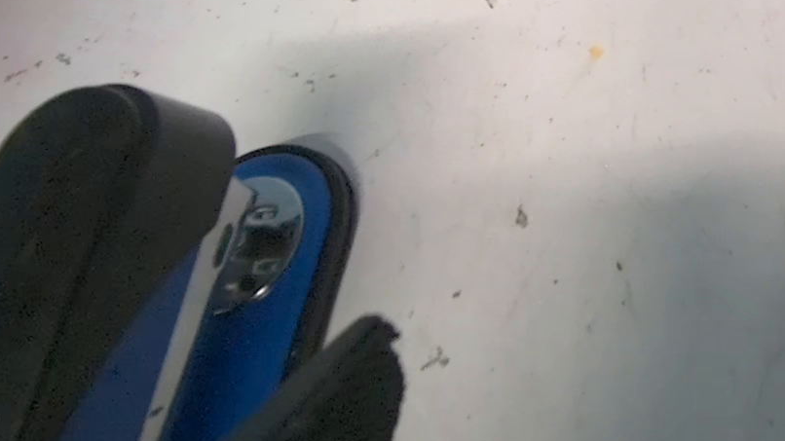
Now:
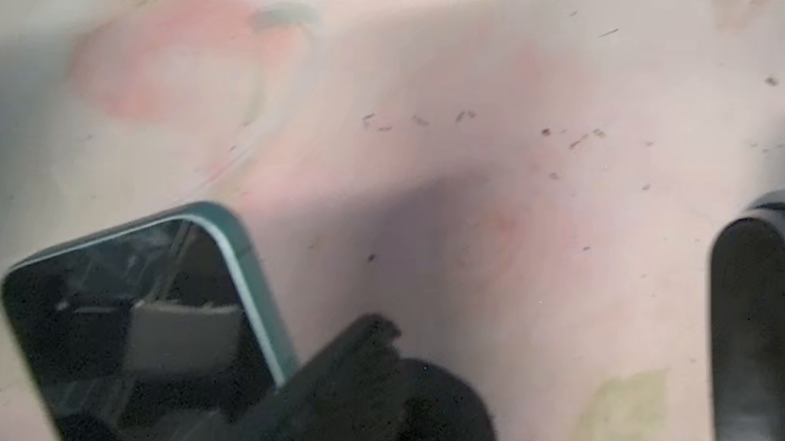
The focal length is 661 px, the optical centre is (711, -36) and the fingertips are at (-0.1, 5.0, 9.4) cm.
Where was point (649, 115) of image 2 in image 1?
[153, 36]
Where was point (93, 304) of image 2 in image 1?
out of view
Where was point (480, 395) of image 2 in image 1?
out of view
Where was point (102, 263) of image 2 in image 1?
out of view
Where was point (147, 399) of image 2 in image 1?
out of view
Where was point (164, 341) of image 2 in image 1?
out of view
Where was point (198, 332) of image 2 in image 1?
out of view
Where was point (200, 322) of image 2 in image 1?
out of view
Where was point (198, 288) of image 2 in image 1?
out of view
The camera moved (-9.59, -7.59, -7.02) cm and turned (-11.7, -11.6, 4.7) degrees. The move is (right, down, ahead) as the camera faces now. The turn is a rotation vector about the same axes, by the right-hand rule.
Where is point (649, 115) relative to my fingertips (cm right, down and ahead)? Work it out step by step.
Same point in image 1: (153, 36)
Lens distortion: small
Corrected for the turn = (153, 36) rotated by (11.7, 11.6, -4.7) degrees = (355, -66)
Shift in x = 355 − 649 = -294 px
Pixels from centre = 355 − 711 = -356 px
Depth = (focal length × move right − pixels from centre × move ahead) ÷ shift = (661 × (-9.59) − (-356) × (-7.02)) ÷ (-294) = (-6338.99 − 2499.12) ÷ (-294) = -8838.11 ÷ (-294) = 30.1 cm
Right of the camera ≈ -2.9 cm
Down from the camera ≈ 6.4 cm
Offset = (right, down, depth) − fingertips = (-2.9, 6.4, 30.1) − (-0.1, 5.0, 9.4) = (-2.8, 1.4, 20.7) cm
If I closed now, would that point be between the fingertips? no
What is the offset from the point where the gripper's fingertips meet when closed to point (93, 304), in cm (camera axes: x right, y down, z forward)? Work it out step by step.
Same point in image 1: out of view, so can't triangulate
Depth by eye ≈ 17.8 cm
Right of the camera ≈ -16.8 cm
Down from the camera ≈ 8.6 cm
Offset = (right, down, depth) − fingertips = (-16.8, 8.6, 17.8) − (-0.1, 5.0, 9.4) = (-16.7, 3.6, 8.4) cm
If I closed now, would that point be between the fingertips? no
